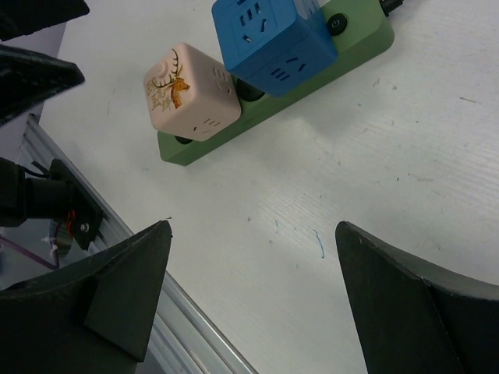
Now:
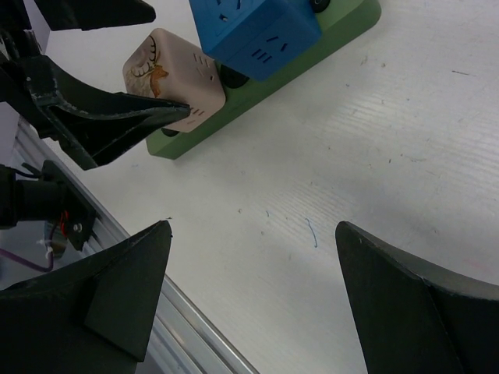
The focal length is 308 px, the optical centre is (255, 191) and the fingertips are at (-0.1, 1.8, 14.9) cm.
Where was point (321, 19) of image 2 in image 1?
[338, 41]
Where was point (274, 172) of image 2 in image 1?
[285, 183]
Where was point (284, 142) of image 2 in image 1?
[295, 155]
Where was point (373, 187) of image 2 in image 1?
[380, 203]
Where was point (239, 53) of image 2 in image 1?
[260, 71]
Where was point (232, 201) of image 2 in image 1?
[242, 209]
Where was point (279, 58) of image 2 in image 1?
[296, 76]
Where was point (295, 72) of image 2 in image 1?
[310, 90]
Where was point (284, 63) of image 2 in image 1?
[300, 81]
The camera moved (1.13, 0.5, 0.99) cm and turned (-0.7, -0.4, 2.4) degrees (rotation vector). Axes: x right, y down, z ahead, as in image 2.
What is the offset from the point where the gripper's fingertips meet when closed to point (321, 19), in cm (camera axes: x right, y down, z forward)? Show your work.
Same point in image 1: (338, 41)
Lens distortion: small
Corrected for the turn = (338, 41) rotated by (0.7, 0.4, -2.4) degrees = (334, 33)
Parallax in y = 33 − 19 = 14 px
Pixels from centre = 33 − 191 = -158 px
Depth = (focal length × move down − pixels from centre × move ahead) / parallax = (308 × 0.5 − (-158) × 0.99) / 14 = (154 − (-156.42)) / 14 = 310.42 / 14 = 22.2 cm
Right of the camera ≈ 4.8 cm
Down from the camera ≈ -12.7 cm
From the fingertips = (right, down, depth) − fingertips = (4.8, -12.7, 22.2) − (-0.1, 1.8, 14.9) = (4.9, -14.5, 7.3) cm
If I closed now, would that point be between the fingertips? no
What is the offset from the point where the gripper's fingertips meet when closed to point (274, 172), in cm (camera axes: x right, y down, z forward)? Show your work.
Same point in image 1: (285, 183)
Lens distortion: small, but the point shifts too little to triangulate reliably
Depth ≈ 26.5 cm
Right of the camera = (x − centre x) × depth / focal length = (274 − 255) × 26.5 / 308 = 1.6 cm
Down from the camera = (y − centre y) × depth / focal length = (172 − 191) × 26.5 / 308 = -1.6 cm
From the fingertips = (right, down, depth) − fingertips = (1.6, -1.6, 26.5) − (-0.1, 1.8, 14.9) = (1.7, -3.4, 11.6) cm
If I closed now, would that point be between the fingertips? no
